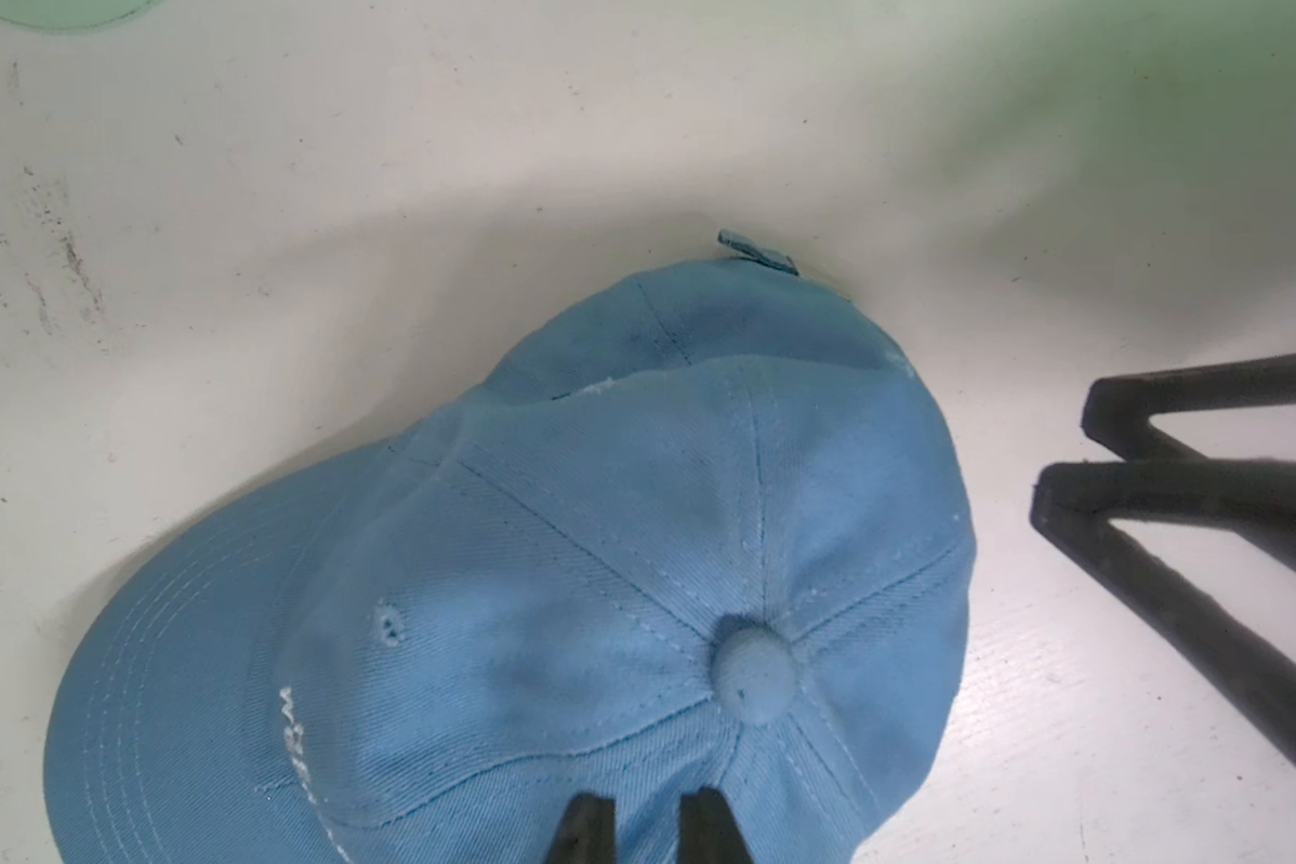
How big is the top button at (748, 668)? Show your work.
Physical span ≈ 1.7 cm
Edge pixels: (717, 643), (789, 702)
Span in the image = √((789 - 717)² + (702 - 643)²) = 93 px
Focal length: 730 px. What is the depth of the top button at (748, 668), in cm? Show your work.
Distance = focal length · physical span / span in the image = 730 · 1.7 / 93 = 13.3 cm
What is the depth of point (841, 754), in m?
0.147
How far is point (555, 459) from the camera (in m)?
0.148
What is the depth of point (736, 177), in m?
0.252
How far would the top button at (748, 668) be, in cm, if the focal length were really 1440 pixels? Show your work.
Distance = focal length · physical span / span in the image = 1440 · 1.7 / 93 = 26.3 cm
